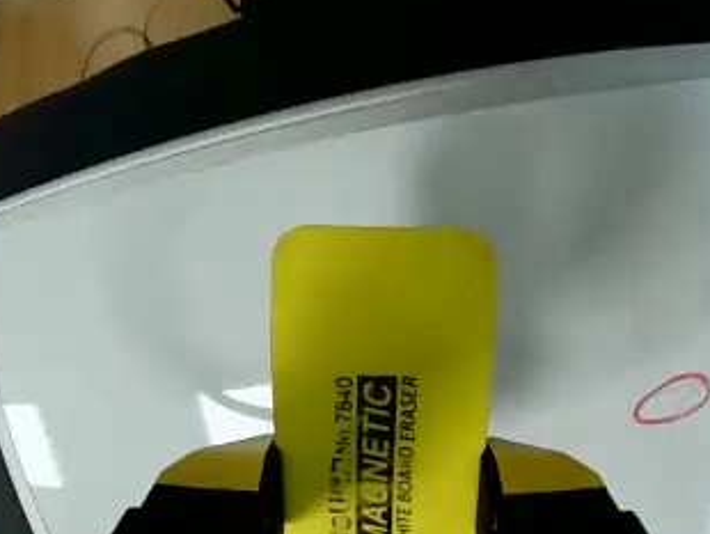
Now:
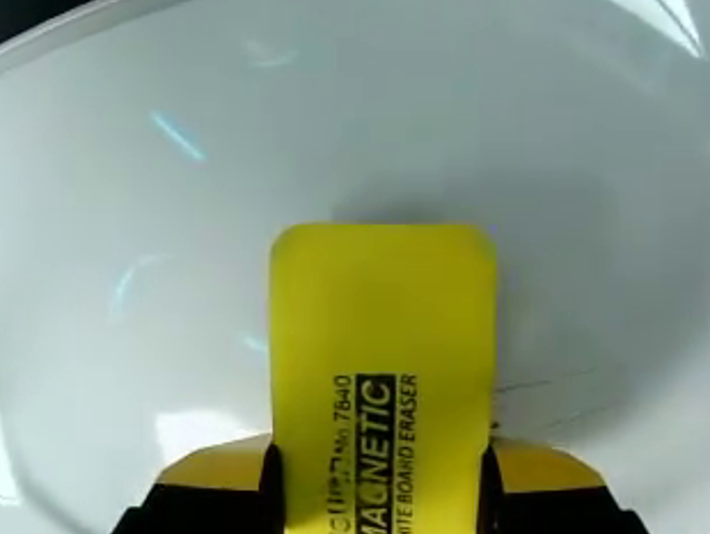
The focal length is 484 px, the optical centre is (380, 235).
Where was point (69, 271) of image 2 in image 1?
hidden
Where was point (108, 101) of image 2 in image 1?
[370, 206]
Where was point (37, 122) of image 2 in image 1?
[288, 218]
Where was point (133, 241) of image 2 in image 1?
hidden
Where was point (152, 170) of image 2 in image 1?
hidden
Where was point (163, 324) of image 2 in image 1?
hidden
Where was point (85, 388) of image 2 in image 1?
hidden
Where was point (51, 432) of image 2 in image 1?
hidden
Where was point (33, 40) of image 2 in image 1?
[254, 133]
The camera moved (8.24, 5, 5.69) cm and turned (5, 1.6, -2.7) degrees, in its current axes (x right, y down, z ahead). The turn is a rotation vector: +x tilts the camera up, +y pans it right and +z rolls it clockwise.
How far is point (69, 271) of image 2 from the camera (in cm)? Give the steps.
In image 1: hidden, so can't triangulate
Depth by eye ≈ 13.5 cm
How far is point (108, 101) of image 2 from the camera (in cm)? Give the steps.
In image 1: (370, 206)
Lens distortion: too large to triangulate
Depth by eye ≈ 14.0 cm
